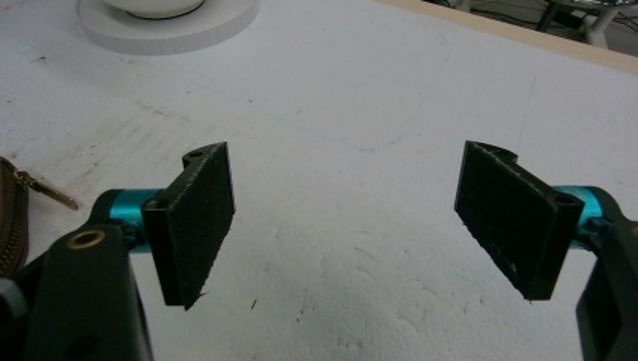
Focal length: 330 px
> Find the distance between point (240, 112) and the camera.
0.235 meters
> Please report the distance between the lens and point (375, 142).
0.218 meters
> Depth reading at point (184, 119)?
0.229 meters
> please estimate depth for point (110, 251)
0.063 meters
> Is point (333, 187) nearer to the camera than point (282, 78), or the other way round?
point (333, 187)
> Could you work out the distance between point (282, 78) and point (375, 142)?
0.095 meters
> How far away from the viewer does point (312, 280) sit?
0.160 meters
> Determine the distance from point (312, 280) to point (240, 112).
0.134 meters
